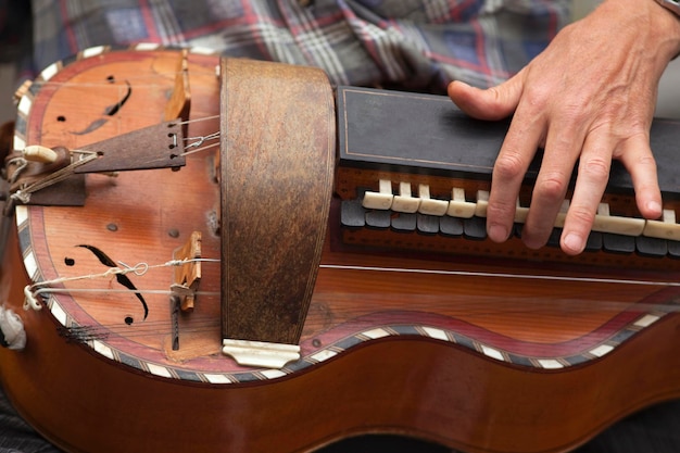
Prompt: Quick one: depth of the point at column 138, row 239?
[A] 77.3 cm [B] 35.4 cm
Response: A

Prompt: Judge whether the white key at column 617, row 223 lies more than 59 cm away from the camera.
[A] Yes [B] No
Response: A

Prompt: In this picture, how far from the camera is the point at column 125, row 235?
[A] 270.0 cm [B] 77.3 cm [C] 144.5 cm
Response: B

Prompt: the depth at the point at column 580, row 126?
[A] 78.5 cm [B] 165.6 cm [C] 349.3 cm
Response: A

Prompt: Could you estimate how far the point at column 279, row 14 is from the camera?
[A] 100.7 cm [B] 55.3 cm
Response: A

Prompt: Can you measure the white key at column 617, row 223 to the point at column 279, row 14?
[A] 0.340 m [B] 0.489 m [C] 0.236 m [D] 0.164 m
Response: A

